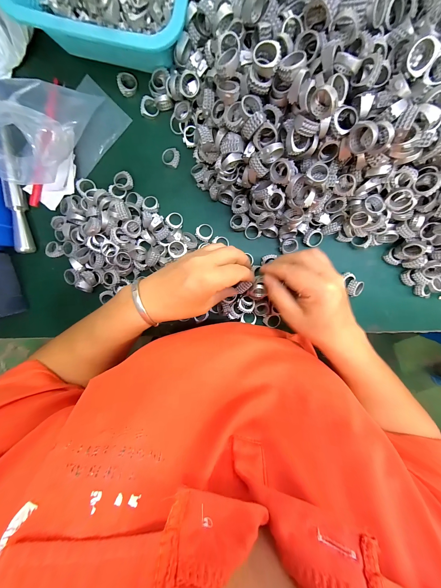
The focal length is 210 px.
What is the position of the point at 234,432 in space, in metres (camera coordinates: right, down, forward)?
(0.011, 0.105, 0.157)

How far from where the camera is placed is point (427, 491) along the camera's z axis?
152 mm

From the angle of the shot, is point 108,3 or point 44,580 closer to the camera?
point 44,580

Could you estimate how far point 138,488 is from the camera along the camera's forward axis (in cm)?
11.4

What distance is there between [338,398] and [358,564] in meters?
0.11

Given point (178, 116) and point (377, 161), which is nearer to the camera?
point (377, 161)

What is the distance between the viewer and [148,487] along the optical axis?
11.6 centimetres

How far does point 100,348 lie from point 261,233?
0.24 metres

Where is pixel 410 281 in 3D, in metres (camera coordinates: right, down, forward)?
(0.271, -0.018, 0.293)

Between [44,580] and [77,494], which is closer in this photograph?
[44,580]

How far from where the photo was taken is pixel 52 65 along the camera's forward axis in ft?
0.89

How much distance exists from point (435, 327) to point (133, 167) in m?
0.50

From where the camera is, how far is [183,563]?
90 mm

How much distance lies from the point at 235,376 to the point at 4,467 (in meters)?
0.16

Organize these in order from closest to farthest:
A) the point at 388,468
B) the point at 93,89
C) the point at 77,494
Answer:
the point at 77,494 → the point at 388,468 → the point at 93,89

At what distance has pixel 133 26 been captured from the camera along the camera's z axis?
21.1 centimetres

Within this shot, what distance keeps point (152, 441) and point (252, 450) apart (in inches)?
2.84

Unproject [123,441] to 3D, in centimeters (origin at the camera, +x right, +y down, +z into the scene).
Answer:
(-6.0, 9.1, 12.7)

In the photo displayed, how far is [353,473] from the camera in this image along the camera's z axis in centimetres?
14.3

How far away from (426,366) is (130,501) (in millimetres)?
1402

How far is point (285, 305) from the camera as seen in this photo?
0.23 m

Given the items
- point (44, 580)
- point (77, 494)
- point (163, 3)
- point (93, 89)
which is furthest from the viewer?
point (93, 89)

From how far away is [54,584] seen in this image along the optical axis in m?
0.08
